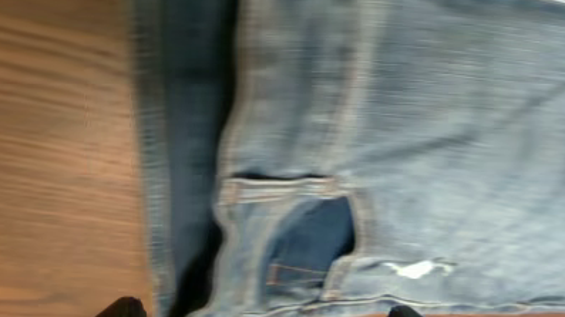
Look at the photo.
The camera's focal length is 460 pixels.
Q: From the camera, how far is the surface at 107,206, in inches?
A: Looks like 8.9 in.
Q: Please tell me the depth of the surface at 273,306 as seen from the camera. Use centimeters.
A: Looks like 26.1 cm.
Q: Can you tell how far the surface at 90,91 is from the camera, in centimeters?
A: The depth is 18.7 cm.
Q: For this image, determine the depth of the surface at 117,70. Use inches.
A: 7.2 in.
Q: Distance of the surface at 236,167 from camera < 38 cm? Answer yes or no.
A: Yes
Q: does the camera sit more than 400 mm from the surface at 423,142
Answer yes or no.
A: No
